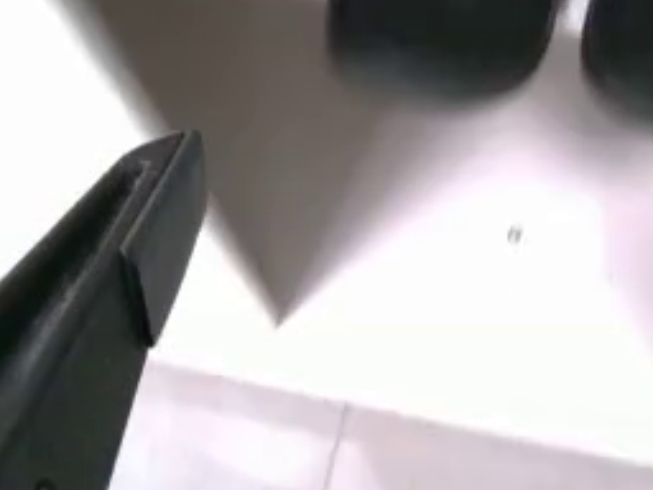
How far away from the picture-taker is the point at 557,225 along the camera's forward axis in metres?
0.420

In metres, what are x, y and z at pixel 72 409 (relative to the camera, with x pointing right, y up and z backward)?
(-0.025, -0.016, -0.089)

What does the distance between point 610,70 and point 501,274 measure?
0.676ft

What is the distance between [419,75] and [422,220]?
20.7cm

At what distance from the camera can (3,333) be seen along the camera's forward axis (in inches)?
3.52

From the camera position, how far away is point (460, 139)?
0.444m

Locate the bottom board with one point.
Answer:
[516, 289]

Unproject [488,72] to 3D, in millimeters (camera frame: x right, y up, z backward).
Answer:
(45, 48, -226)

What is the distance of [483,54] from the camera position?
225 mm

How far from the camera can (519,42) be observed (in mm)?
224

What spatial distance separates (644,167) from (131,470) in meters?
0.374

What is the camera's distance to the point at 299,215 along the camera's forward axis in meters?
0.454

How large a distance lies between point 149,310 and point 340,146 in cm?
36.1

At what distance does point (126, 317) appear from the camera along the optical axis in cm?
10.5

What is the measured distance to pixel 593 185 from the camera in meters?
0.425
